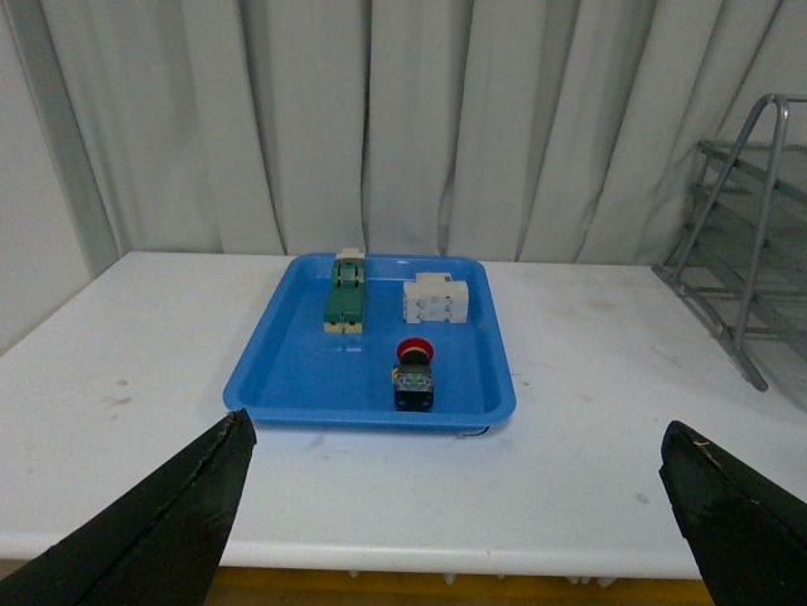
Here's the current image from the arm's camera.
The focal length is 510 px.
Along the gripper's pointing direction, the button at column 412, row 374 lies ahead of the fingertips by 30 centimetres.
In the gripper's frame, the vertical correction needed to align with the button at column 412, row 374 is 22 centimetres down.
